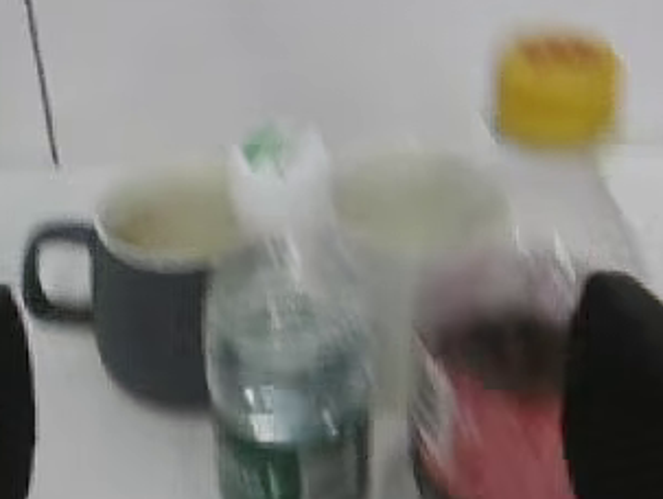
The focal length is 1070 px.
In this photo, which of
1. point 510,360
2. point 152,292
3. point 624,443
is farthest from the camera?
point 152,292

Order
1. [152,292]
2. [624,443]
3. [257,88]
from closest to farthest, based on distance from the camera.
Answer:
1. [624,443]
2. [152,292]
3. [257,88]

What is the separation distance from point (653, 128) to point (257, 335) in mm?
418

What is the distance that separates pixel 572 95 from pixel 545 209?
35 mm

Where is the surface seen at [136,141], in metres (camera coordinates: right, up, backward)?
(-0.123, 0.068, -0.671)

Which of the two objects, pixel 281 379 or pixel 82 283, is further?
pixel 82 283

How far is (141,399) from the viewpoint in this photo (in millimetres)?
470

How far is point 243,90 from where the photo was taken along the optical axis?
656 millimetres

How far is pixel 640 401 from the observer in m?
0.10

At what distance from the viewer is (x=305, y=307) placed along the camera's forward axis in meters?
0.36

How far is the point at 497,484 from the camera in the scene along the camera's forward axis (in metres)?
0.31

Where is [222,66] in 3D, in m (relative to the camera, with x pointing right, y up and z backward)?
(-0.067, 0.111, -0.645)

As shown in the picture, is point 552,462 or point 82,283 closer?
point 552,462

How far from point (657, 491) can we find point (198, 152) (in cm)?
59.7

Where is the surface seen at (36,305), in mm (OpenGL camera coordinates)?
(-143, -27, -522)

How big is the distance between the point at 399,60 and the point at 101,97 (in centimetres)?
18.4

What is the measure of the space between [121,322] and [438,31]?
0.952 ft

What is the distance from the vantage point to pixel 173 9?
2.032ft

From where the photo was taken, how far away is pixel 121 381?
1.534ft

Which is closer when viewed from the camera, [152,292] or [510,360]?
[510,360]

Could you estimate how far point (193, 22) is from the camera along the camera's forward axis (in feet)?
2.05

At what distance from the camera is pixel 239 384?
1.209 ft

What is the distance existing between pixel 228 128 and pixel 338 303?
0.32m
